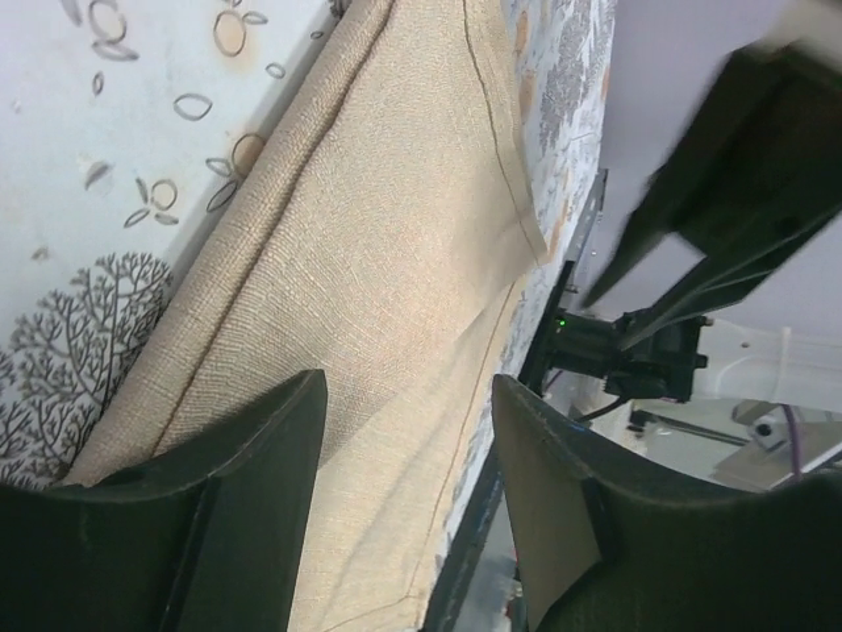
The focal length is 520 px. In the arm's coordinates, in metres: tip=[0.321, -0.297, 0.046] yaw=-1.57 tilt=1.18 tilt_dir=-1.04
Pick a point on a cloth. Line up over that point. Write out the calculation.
Cloth: pixel (366, 257)
Going straight down, the gripper lands at: (336, 366)
Error right in the image ~ 0.017 m
Error up in the image ~ 0.031 m
Image right, in the arm's axes = (cos(yaw), sin(yaw)) = (cos(-1.57), sin(-1.57)) = (0.001, -1.000)
Image up, in the arm's axes = (-sin(yaw), cos(yaw)) = (1.000, 0.001)
Move = error right * image right + error up * image up = 0.017 * (0.001, -1.000) + 0.031 * (1.000, 0.001) = (0.031, -0.017) m
Goal = tip + move = (0.321, -0.297) + (0.031, -0.017) = (0.352, -0.314) m
Length of the move = sqrt(0.031**2 + (-0.017)**2) = 0.035 m
Lined up to begin with (within 0.02 m)? 0.035 >= 0.02, so no
